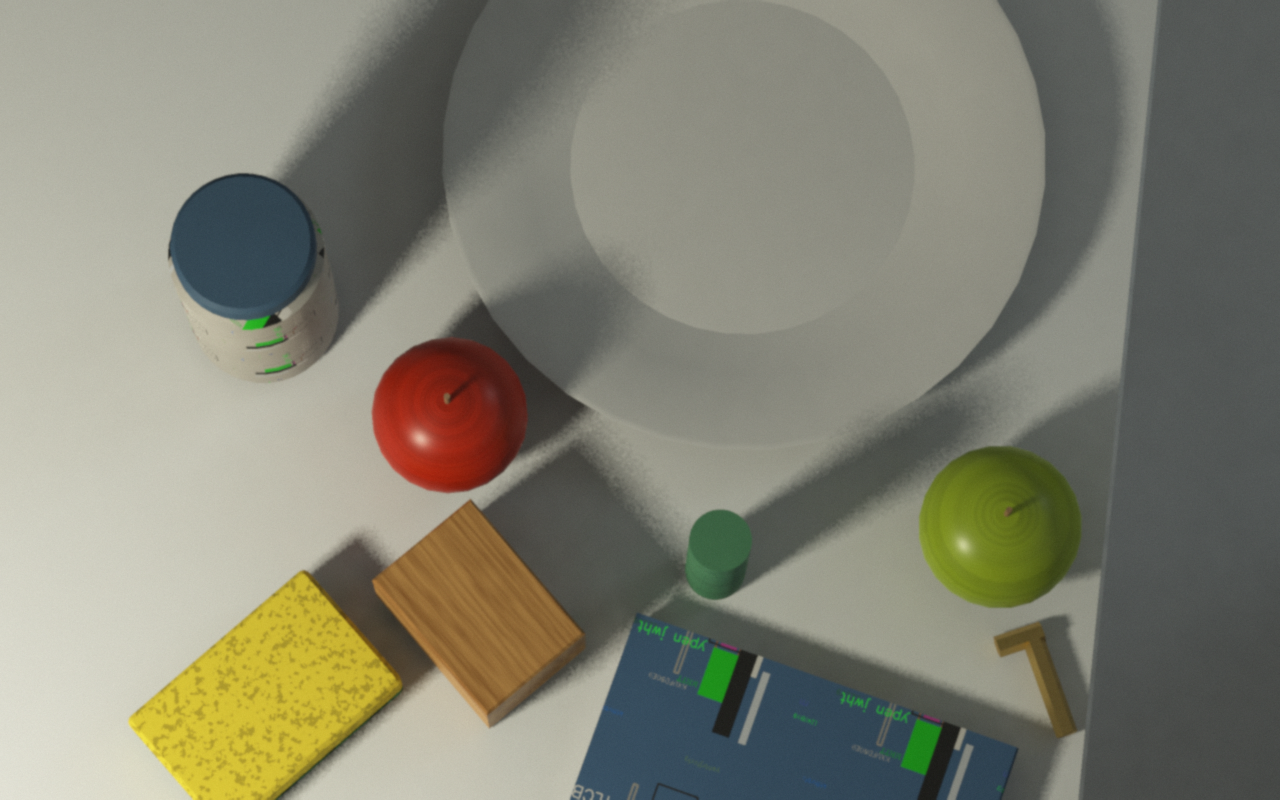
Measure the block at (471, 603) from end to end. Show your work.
Real span ≈ 7.8 cm
Opposite edges: (419, 541), (540, 685)
Span in the image = √((540 − 419)² + (685 − 541)²) = 188 px
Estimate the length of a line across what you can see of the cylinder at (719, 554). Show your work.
Real span ≈ 2.5 cm
Opposite edges: (688, 548), (747, 560)
Span in the image = √((747 − 688)² + (560 − 548)²) = 60 px
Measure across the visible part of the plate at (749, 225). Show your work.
Real span ≈ 25.0 cm
Opposite edges: (450, 225), (1037, 225)
Span in the image = 1037 − 450 = 587 px
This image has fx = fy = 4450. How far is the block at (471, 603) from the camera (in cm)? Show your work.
Depth = focal length × real span / span in the image = 4450 × 7.8 / 188 = 184.6 cm
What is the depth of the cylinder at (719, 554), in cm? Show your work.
Depth = focal length × real span / span in the image = 4450 × 2.5 / 60 = 185.4 cm
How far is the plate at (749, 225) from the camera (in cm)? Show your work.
Depth = focal length × real span / span in the image = 4450 × 25.0 / 587 = 189.5 cm
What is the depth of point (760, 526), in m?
1.89
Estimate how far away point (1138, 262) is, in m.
2.82
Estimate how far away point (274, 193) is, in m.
1.78
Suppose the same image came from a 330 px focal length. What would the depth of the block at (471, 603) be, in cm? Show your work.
Depth = focal length × real span / span in the image = 330 × 7.8 / 188 = 13.7 cm
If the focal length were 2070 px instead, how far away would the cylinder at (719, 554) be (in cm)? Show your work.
Depth = focal length × real span / span in the image = 2070 × 2.5 / 60 = 86.2 cm
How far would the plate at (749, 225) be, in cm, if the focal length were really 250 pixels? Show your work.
Depth = focal length × real span / span in the image = 250 × 25.0 / 587 = 10.6 cm
